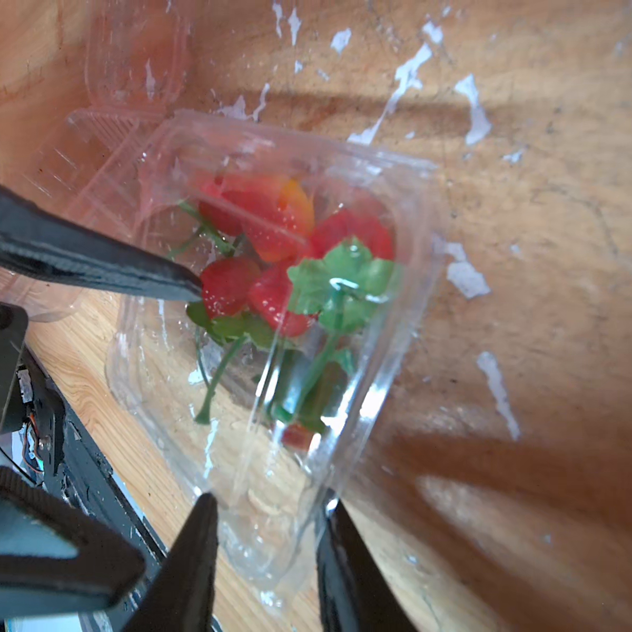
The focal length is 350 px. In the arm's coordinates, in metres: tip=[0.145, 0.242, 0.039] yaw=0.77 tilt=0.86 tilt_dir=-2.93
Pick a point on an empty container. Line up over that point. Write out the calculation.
Empty container: at (136, 56)
Going straight down, the gripper lands at: (331, 476)
Gap right in the image ≈ -0.127 m
Gap up in the image ≈ 0.175 m
Image right, in the arm's axes = (cos(yaw), sin(yaw)) = (cos(0.77), sin(0.77)) = (0.718, 0.696)
Image up, in the arm's axes = (-sin(yaw), cos(yaw)) = (-0.696, 0.718)
Move = gap right × image right + gap up × image up = -0.127 × (0.718, 0.696) + 0.175 × (-0.696, 0.718) = (-0.213, 0.037) m
Goal = tip + move = (0.145, 0.242) + (-0.213, 0.037) = (-0.068, 0.279) m
Length of the move = √((-0.213)² + 0.037²) = 0.216 m
Already lined up (within 0.02 m)? 0.216 ≥ 0.02, so no
